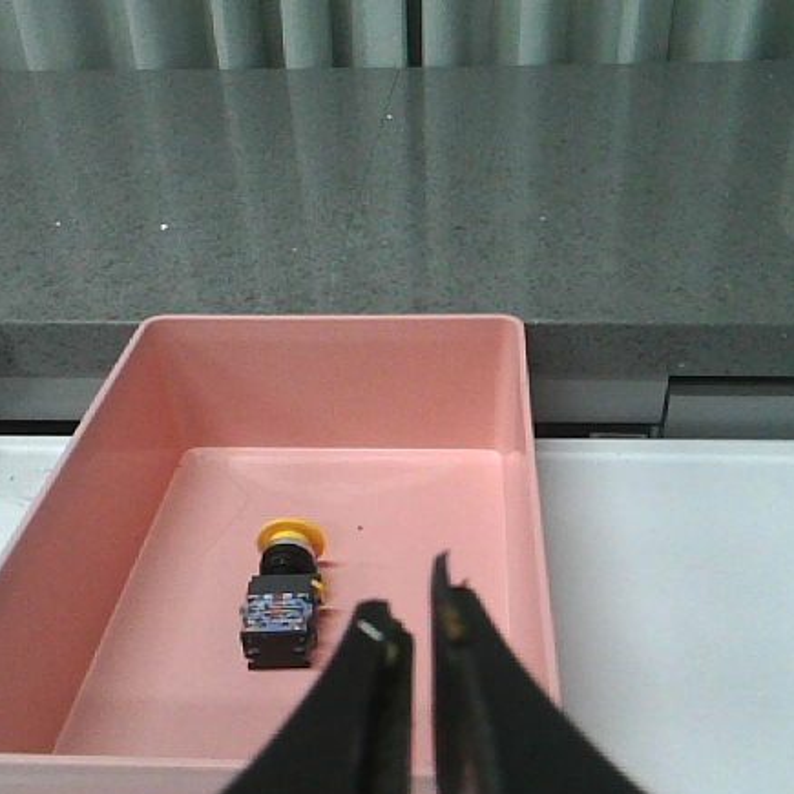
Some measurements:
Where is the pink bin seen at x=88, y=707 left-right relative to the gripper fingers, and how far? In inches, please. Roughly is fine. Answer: The horizontal offset in the image from the tool tip to the pink bin seen at x=88, y=707 is 6 in to the left.
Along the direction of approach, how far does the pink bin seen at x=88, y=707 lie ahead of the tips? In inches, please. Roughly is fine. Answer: Looking down the gripper's axis, the fingertips are behind the pink bin seen at x=88, y=707 by 11 in.
